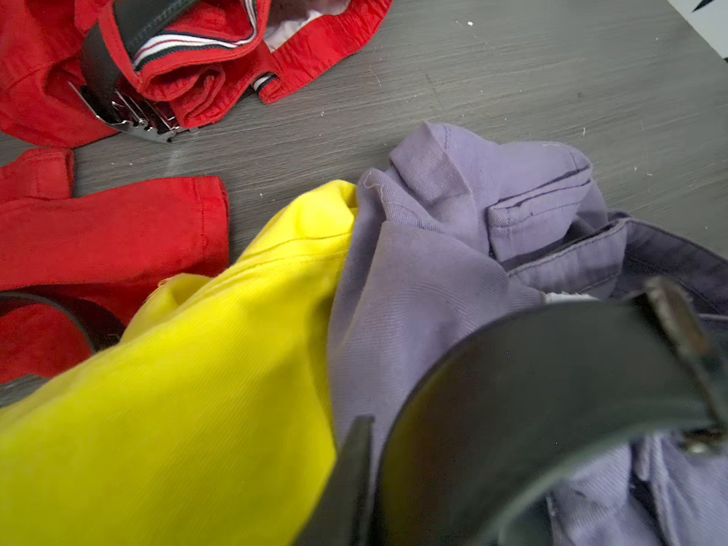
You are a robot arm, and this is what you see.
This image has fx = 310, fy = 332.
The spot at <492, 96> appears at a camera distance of 14 in.
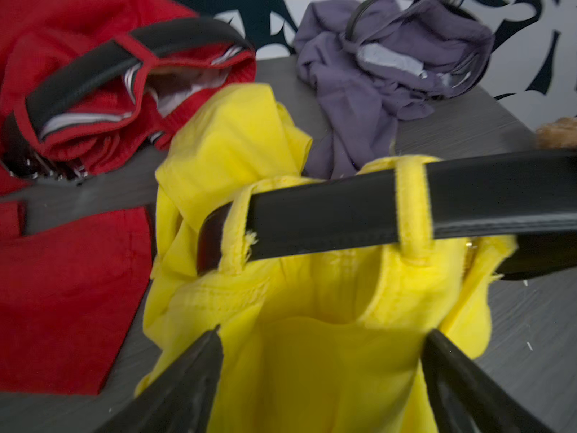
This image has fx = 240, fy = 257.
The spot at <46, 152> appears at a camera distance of 10 in.
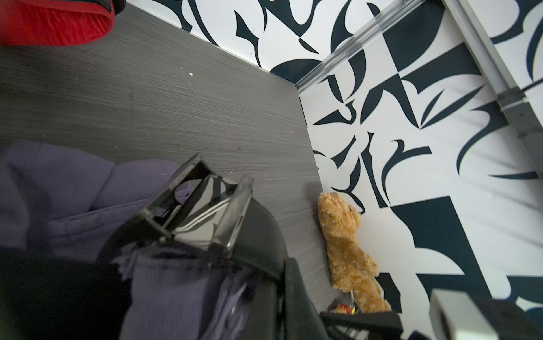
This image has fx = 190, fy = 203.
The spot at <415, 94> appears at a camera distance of 20 in.
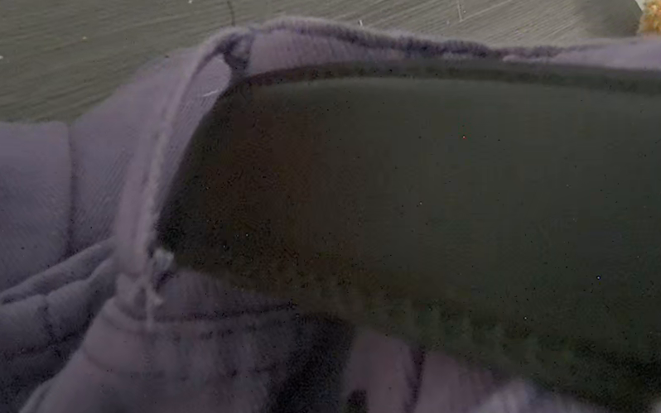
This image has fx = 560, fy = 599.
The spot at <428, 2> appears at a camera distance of 15 in.
